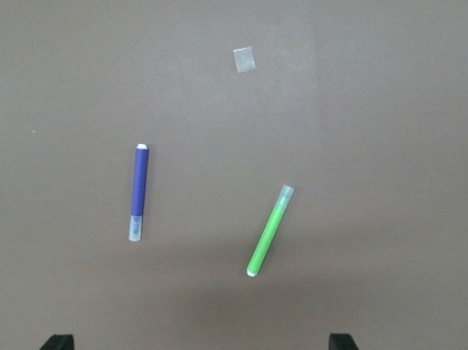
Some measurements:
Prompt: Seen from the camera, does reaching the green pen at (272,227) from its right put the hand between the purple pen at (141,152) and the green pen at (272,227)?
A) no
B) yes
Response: A

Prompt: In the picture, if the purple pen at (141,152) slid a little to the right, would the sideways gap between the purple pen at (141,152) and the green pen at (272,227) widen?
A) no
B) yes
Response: A

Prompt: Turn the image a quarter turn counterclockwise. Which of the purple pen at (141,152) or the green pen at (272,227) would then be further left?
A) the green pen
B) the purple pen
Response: B

